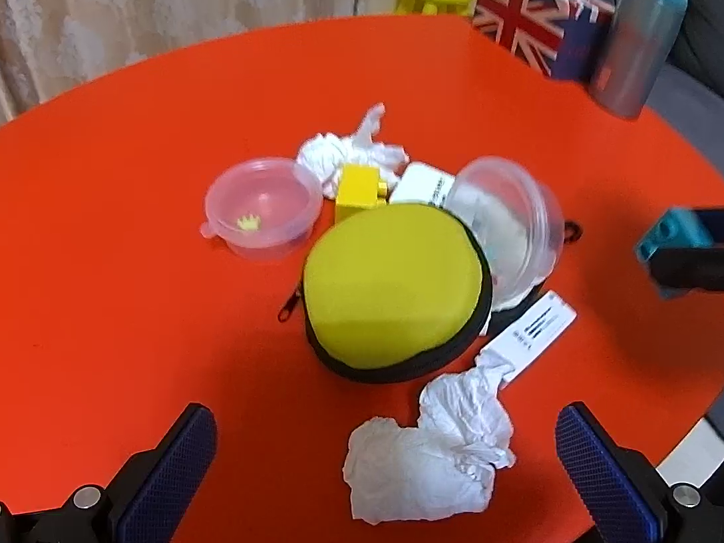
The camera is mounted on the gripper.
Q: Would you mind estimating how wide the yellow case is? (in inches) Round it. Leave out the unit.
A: 3
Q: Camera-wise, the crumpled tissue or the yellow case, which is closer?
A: crumpled tissue
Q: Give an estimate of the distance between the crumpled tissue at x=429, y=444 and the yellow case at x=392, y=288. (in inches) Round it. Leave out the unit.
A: 2
